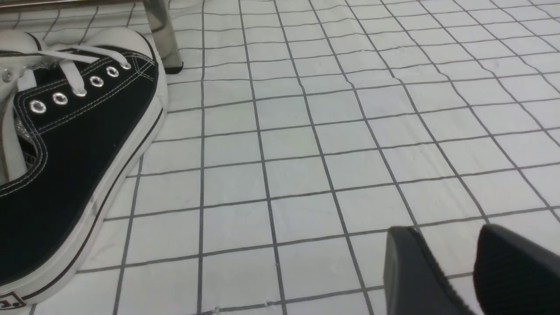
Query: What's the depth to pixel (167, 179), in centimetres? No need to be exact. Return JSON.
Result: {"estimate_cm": 33}
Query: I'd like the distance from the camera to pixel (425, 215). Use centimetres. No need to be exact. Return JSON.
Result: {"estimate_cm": 29}
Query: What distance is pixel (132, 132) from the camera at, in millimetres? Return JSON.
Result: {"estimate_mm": 330}
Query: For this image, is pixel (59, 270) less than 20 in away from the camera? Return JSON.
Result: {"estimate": true}
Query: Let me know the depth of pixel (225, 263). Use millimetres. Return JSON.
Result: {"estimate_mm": 270}
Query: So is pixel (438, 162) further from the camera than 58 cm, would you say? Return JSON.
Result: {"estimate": false}
